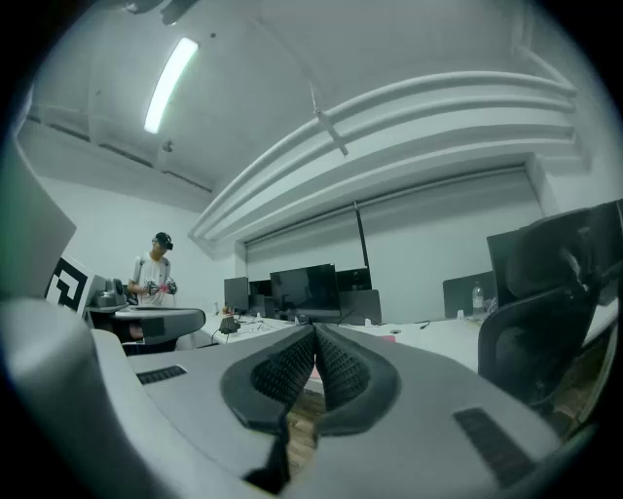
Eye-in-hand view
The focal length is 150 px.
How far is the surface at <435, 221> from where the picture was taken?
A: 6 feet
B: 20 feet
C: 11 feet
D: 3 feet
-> D: 3 feet
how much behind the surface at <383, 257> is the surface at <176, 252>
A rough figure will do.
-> 3 feet
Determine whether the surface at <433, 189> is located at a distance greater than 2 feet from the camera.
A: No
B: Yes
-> B: Yes
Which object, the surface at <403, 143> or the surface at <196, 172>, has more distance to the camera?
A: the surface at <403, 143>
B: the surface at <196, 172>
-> B: the surface at <196, 172>
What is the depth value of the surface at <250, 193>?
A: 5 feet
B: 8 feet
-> A: 5 feet
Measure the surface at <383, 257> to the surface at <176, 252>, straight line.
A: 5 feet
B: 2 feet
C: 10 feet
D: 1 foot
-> C: 10 feet
